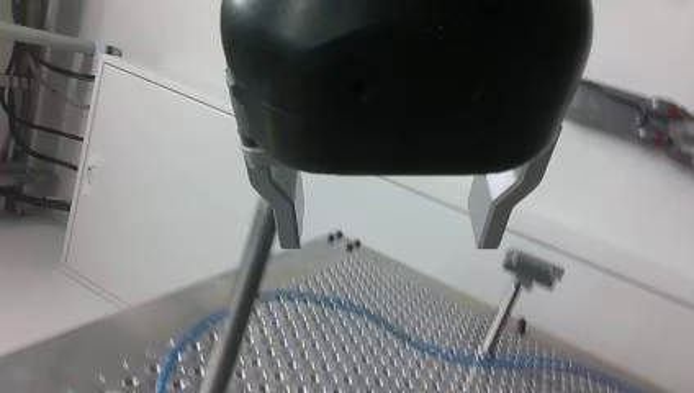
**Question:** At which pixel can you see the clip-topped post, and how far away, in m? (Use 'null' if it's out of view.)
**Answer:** column 531, row 271, 0.45 meters

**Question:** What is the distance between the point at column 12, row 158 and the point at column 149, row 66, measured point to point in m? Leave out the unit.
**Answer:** 0.61

